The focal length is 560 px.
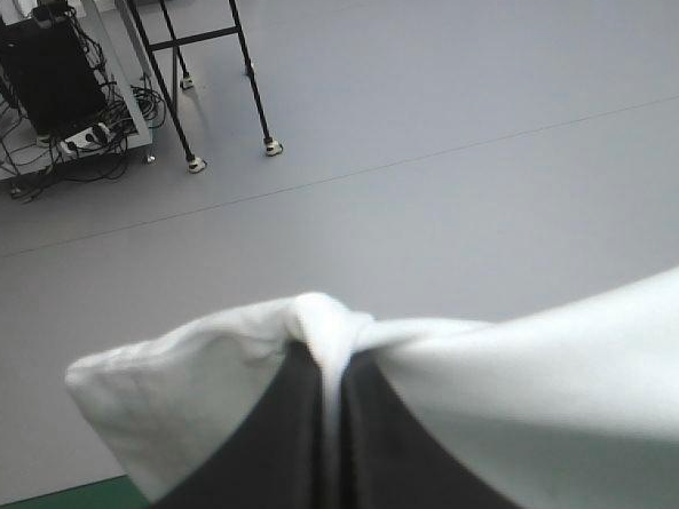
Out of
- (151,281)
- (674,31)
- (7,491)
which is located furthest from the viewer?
(674,31)

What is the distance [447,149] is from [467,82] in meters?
0.63

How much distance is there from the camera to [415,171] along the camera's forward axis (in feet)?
8.37

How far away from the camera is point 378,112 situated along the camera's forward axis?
2.99 metres

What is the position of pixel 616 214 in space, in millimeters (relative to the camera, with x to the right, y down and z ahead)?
(1027, -151, 2137)

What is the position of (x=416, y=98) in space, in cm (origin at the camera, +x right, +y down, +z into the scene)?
(41.3, -84.1, 302.7)

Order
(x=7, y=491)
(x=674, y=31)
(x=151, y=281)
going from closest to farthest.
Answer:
(x=7, y=491)
(x=151, y=281)
(x=674, y=31)

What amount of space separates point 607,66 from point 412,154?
3.861ft

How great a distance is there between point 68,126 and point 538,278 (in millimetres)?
2418

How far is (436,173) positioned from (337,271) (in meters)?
0.72

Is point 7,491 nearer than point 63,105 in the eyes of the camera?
Yes

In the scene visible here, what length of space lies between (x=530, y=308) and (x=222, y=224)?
1.32 m

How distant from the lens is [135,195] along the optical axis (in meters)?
2.76

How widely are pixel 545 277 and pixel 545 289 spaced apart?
0.06m

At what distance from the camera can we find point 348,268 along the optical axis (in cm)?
214.3

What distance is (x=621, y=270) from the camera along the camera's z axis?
1.93m

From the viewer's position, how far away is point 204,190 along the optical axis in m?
2.70

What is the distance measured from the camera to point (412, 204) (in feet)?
7.80

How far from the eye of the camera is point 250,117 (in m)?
3.19

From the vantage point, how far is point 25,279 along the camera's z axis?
2.36m

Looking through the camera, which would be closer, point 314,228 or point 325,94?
point 314,228

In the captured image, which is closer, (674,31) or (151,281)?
(151,281)

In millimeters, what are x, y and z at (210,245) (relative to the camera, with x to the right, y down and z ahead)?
(-545, -39, 2373)
